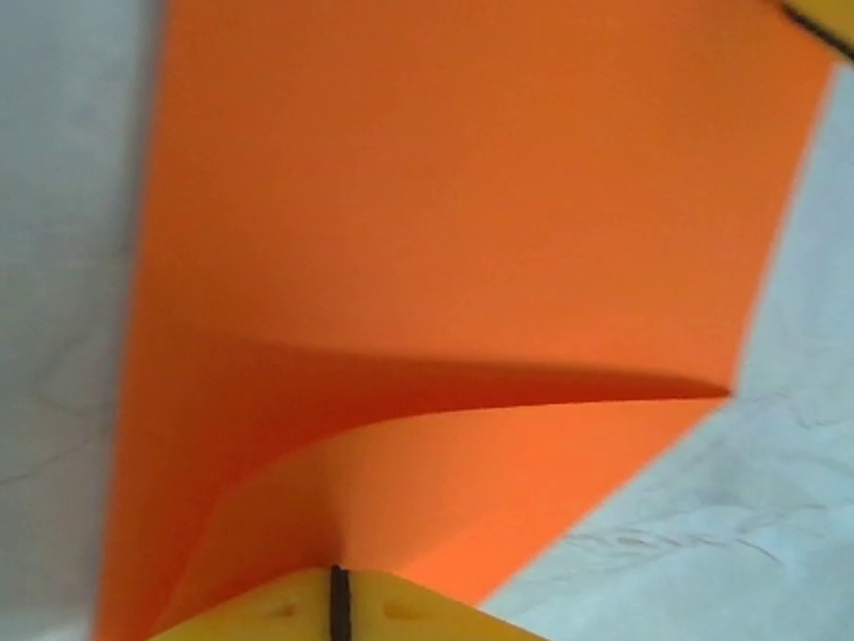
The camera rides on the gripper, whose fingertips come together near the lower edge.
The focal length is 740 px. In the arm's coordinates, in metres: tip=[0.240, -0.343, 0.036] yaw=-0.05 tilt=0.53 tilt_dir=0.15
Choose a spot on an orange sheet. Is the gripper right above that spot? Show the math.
Orange sheet: at (482, 125)
Spot straight below the gripper: (288, 549)
Error right in the picture ≈ 0.029 m
Error up in the picture ≈ 0.058 m
Picture right, in the arm's axes = (cos(yaw), sin(yaw)) = (cos(-0.05), sin(-0.05)) = (0.999, -0.050)
Picture up, in the arm's axes = (-sin(yaw), cos(yaw)) = (0.050, 0.999)
Move = error right × picture right + error up × picture up = 0.029 × (0.999, -0.050) + 0.058 × (0.050, 0.999) = (0.032, 0.056) m
New position = tip + move = (0.240, -0.343) + (0.032, 0.056) = (0.272, -0.287) m
Distance to move = √(0.032² + 0.056²) = 0.064 m
Lined up (within 0.02 m)? 0.064 ≥ 0.02, so no
